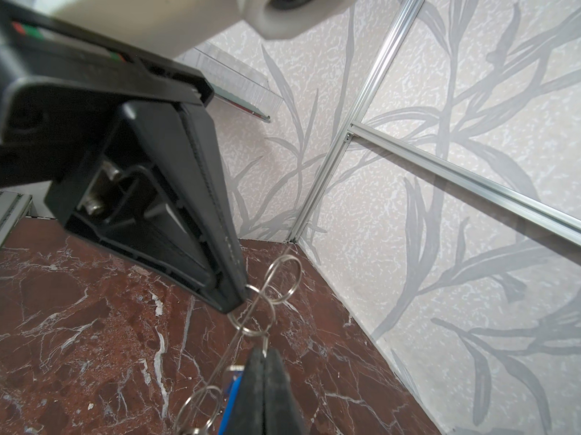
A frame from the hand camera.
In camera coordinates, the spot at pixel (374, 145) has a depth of 72.1 centimeters.
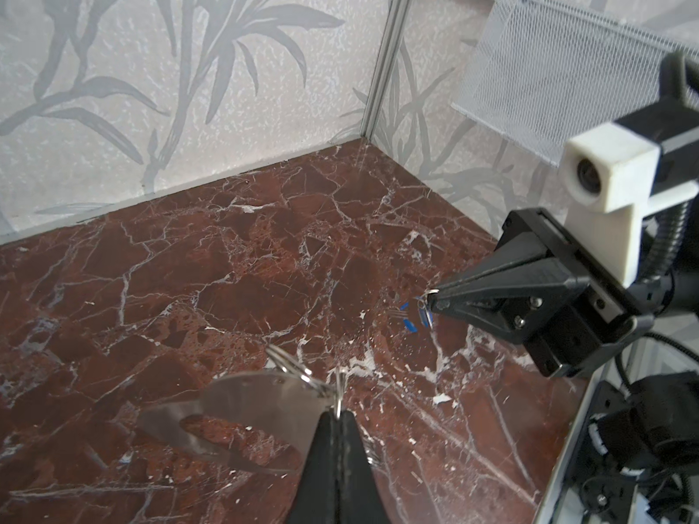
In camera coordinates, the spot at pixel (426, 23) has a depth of 67.8 centimeters.
